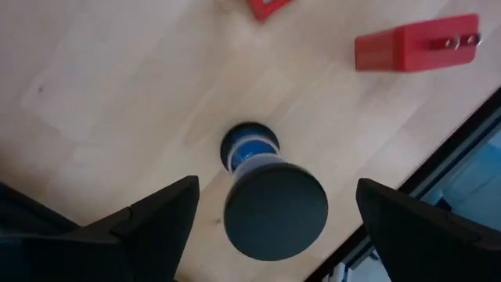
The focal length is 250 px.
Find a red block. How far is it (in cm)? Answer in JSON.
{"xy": [432, 44], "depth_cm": 14.2}
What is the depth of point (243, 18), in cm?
17.6
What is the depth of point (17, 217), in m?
0.174
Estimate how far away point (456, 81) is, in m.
0.216
